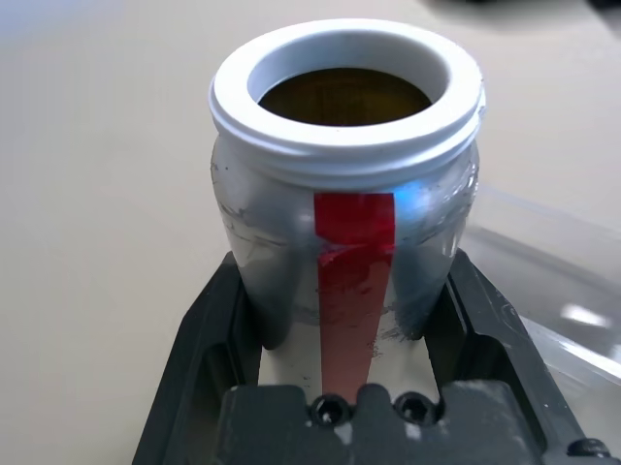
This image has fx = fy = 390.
The point at (138, 357) lies at roughly 8.6 inches from the camera.
Out of the point at (142, 205) and the point at (357, 216), closest to the camera is the point at (357, 216).
In this photo, of the point at (495, 134) and the bottle at (349, 243), the more distant one is the point at (495, 134).
